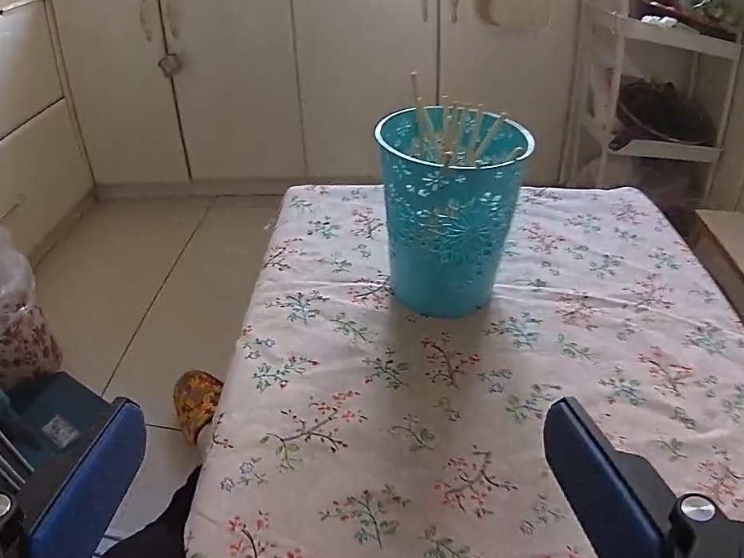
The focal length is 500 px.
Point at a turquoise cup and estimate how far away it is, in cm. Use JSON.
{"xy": [452, 217], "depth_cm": 37.2}
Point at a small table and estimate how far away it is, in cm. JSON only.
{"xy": [506, 423], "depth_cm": 34.6}
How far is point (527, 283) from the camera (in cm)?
47.7
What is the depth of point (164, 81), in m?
1.29
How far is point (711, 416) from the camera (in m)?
0.31
